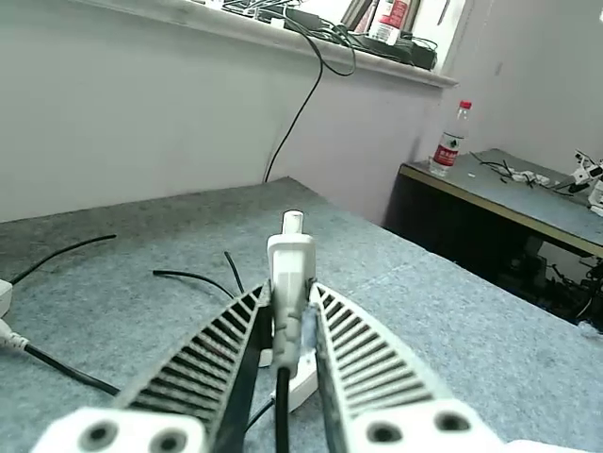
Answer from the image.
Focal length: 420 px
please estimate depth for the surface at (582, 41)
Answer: Around 1.737 m.
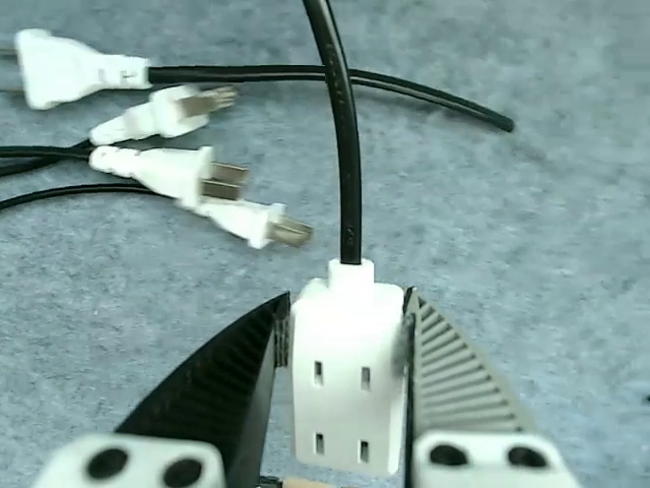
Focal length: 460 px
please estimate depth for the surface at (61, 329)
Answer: Around 0.214 m.
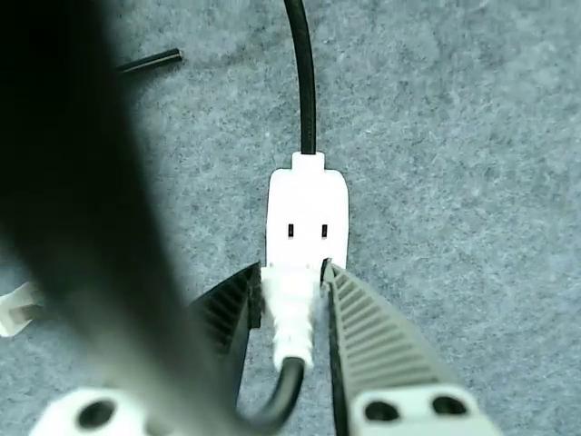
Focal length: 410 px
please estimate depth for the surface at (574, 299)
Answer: Around 0.176 m.
